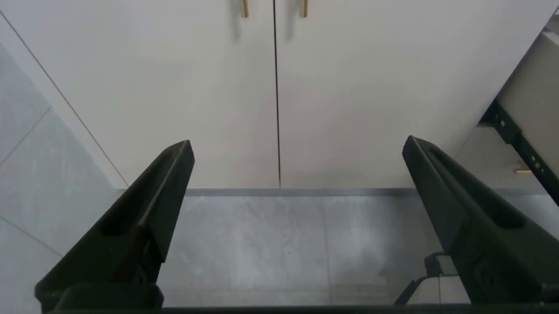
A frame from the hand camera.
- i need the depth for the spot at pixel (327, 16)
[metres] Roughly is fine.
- The camera is 0.42 metres from the spot at pixel (327, 16).
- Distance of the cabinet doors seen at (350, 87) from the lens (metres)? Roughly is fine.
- Close to 0.52 metres.
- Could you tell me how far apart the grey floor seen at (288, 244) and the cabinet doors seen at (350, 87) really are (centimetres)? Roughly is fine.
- Somewhere around 48 centimetres.
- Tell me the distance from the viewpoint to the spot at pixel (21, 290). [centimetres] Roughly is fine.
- It's roughly 50 centimetres from the lens.
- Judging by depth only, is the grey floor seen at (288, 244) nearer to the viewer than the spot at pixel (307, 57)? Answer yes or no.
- no
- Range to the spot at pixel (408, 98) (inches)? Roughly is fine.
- Somewhere near 21 inches.
